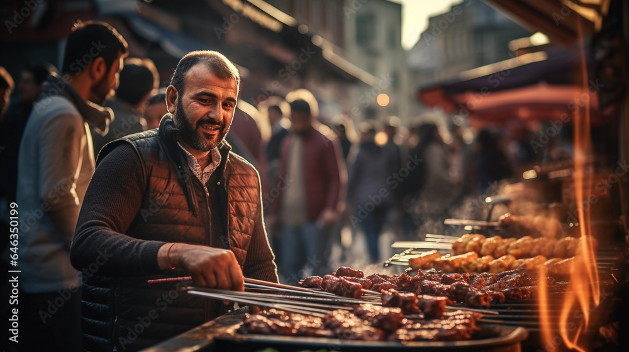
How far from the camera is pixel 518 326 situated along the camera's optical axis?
92.9 inches

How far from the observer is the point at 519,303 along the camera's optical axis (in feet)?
9.55

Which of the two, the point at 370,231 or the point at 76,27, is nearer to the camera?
the point at 76,27

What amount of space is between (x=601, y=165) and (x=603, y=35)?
116 inches

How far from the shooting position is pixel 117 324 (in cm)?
281

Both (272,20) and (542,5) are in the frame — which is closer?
(542,5)

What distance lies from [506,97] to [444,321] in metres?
14.4

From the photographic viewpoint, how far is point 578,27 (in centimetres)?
868

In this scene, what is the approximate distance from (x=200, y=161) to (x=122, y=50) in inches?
59.8

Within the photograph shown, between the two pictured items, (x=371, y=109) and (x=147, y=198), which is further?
(x=371, y=109)

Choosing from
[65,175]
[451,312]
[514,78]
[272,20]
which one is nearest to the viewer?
[451,312]

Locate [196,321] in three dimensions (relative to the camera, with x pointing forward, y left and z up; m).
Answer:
(2.94, 0.63, -0.78)

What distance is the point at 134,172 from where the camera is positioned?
2.82 metres

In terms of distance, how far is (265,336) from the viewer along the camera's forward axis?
2.07 m

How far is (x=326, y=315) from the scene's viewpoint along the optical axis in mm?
2303

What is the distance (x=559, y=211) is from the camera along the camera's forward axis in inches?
216

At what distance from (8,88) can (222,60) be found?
3.91 meters

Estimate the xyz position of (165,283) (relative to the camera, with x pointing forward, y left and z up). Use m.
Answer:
(2.88, 0.79, -0.57)

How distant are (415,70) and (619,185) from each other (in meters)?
59.9

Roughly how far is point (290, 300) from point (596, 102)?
12354 millimetres

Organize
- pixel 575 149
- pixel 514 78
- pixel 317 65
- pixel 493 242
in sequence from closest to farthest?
1. pixel 493 242
2. pixel 514 78
3. pixel 575 149
4. pixel 317 65

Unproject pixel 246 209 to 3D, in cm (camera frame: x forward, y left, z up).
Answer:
(333, 42, -20)

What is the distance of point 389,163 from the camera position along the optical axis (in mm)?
10234
